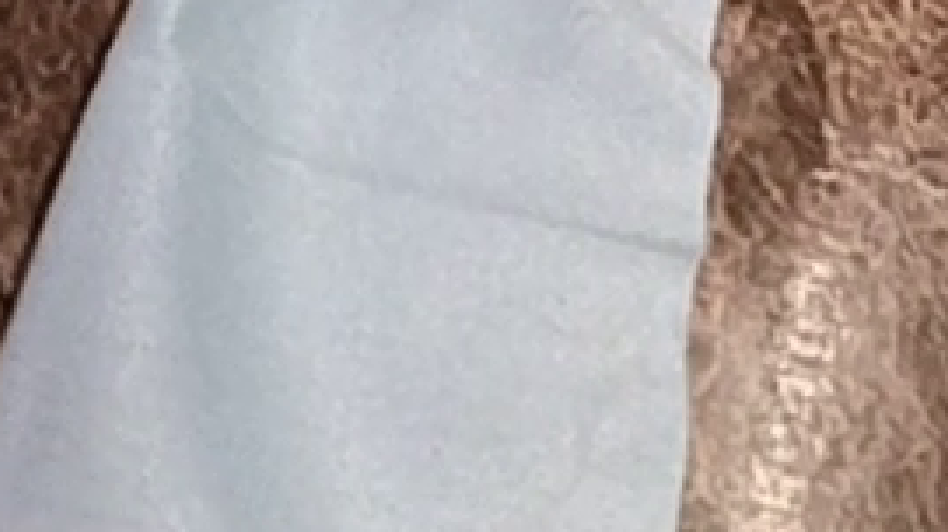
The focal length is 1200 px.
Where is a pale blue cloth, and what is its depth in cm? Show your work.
Position in the image: (330, 418)
Endpoints: (14, 313), (680, 476)
Apparent size = sqrt((680 - 14)^2 + (476 - 313)^2) = 686 px
Real size ≈ 7.1 cm
Depth = focal length * real size / apparent size = 1200 * 7.1 / 686 = 12.4 cm
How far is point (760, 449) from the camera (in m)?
0.129
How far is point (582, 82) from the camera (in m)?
0.141
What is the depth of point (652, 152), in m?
0.140
